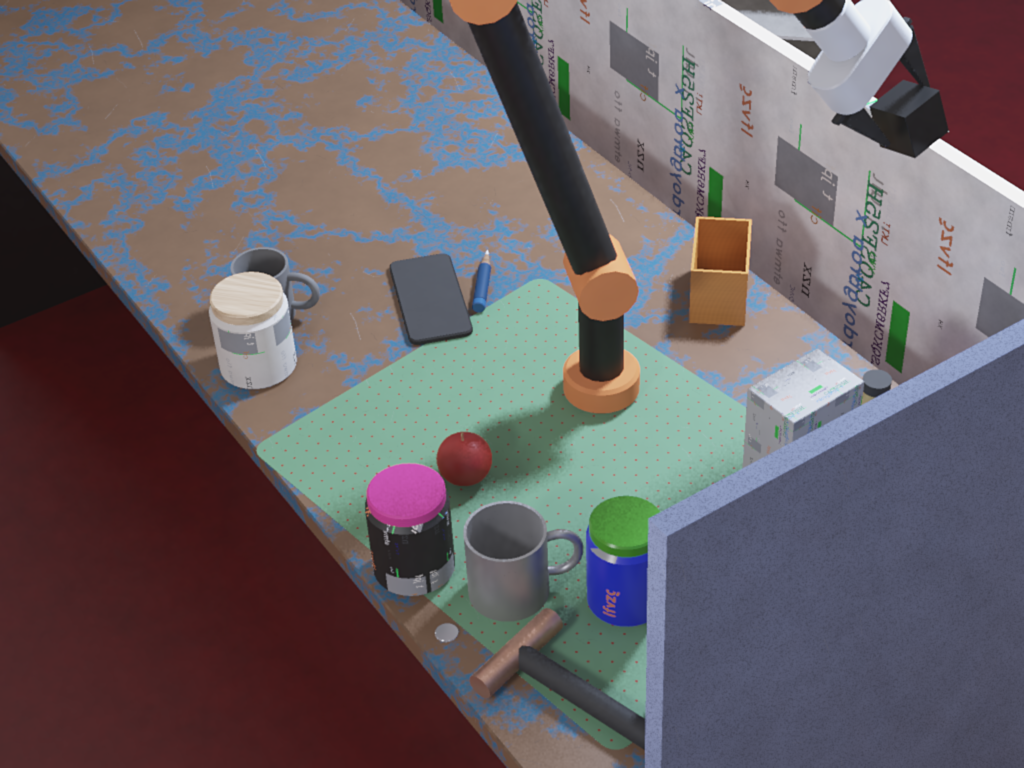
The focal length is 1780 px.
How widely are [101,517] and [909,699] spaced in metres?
1.636

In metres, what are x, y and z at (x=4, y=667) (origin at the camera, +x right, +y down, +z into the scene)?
(-0.742, 0.414, 2.604)

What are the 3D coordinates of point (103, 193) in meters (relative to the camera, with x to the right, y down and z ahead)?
(-0.545, -0.254, 2.375)

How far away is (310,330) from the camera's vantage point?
2.144 meters

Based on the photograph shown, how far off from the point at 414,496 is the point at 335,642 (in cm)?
90.8

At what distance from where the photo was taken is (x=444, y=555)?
1797 millimetres

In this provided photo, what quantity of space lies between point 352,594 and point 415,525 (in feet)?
3.154

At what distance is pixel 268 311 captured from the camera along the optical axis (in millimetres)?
2002

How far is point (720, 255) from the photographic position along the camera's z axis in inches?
85.87

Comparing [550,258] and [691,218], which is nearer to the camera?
[550,258]

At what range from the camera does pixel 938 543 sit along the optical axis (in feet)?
4.591

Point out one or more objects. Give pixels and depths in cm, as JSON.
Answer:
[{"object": "hammer", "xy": [554, 677], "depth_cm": 170.2}]

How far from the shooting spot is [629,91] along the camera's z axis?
2.466m

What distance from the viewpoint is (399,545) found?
69.37 inches

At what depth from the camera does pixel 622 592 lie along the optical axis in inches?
68.32

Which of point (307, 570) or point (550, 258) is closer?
point (550, 258)

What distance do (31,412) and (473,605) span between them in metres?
1.455

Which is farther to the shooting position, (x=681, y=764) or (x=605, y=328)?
(x=605, y=328)
